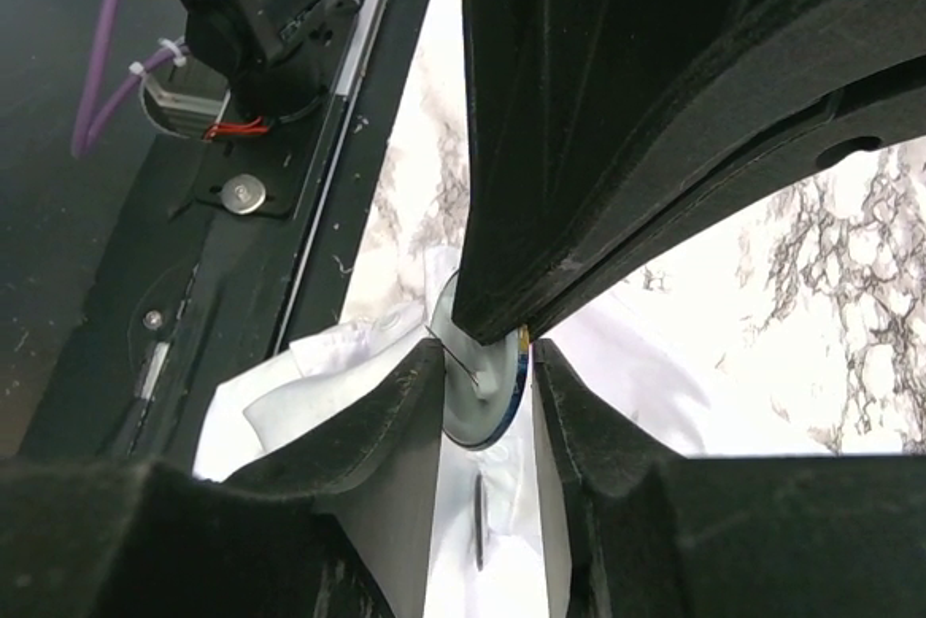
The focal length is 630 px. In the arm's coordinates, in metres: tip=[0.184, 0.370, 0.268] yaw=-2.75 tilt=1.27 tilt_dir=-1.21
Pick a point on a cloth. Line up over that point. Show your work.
Cloth: pixel (493, 609)
Where the gripper would land: (487, 354)
Offset right in the image ≈ 0.018 m
Offset up in the image ≈ -0.075 m
Image right, in the arm's axes = (cos(yaw), sin(yaw)) = (cos(-2.75), sin(-2.75)) = (-0.924, -0.382)
Image up, in the arm's axes = (-sin(yaw), cos(yaw)) = (0.382, -0.924)
Move = offset right × image right + offset up × image up = 0.018 × (-0.924, -0.382) + (-0.075) × (0.382, -0.924) = (-0.045, 0.062) m
New position = tip + move = (0.184, 0.370) + (-0.045, 0.062) = (0.139, 0.432) m
Distance to move = √((-0.045)² + 0.062²) = 0.077 m
Lined up already (within 0.02 m)? 0.077 ≥ 0.02, so no
